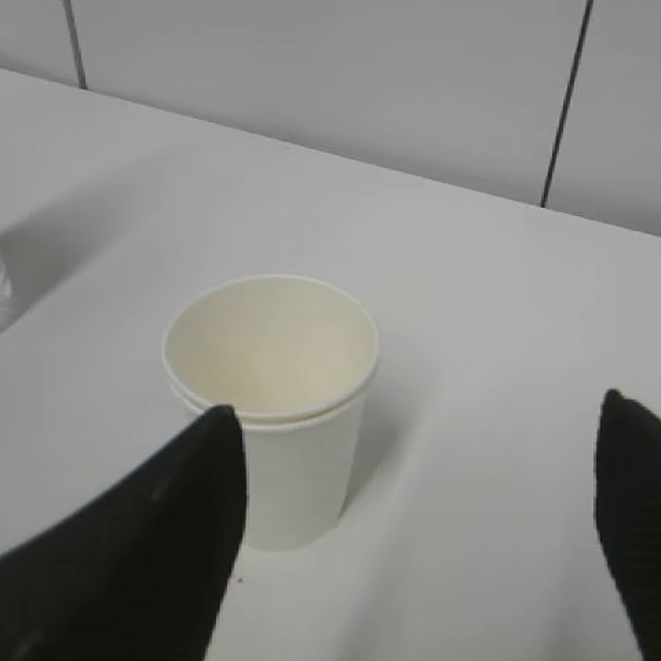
What's the forward offset of the off-white cup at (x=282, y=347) from the fingertips along the tool axis (inches)? approximately 5.5 inches
Which side would I find the off-white cup on relative to my fingers, left or right? left
